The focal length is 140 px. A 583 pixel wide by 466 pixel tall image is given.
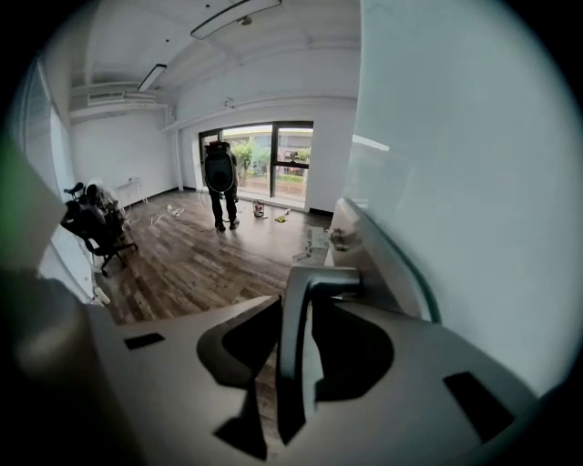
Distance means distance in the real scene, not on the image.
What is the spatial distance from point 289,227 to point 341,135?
1835mm

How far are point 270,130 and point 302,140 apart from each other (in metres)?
0.811

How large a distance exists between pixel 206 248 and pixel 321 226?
1862 mm

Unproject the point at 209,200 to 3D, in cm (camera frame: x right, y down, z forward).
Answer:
(-212.0, -73.5, 321.9)

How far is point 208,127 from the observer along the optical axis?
9.600ft

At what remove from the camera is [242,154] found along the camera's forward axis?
3158 mm

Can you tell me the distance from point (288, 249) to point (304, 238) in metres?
0.385

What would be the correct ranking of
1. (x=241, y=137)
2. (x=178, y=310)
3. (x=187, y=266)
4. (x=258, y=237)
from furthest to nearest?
(x=241, y=137) → (x=258, y=237) → (x=187, y=266) → (x=178, y=310)

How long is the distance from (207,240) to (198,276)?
0.678 m

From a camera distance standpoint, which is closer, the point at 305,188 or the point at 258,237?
the point at 258,237

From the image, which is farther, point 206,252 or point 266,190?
point 266,190

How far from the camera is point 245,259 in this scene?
1.559 m

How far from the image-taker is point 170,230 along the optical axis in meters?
1.938

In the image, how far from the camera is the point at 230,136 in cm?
304.9

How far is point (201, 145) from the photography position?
3440 millimetres

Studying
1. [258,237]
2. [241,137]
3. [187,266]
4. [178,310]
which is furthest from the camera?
[241,137]

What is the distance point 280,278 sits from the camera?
1371mm

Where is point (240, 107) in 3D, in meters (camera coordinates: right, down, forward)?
(-0.993, -2.359, 2.070)

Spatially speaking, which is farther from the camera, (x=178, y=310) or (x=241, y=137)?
(x=241, y=137)

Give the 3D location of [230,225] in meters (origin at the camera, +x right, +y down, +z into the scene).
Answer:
(-1.006, -0.063, 2.156)

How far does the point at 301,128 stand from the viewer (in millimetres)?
2366

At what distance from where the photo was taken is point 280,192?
3286mm

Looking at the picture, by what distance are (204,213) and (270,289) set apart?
2.263 metres
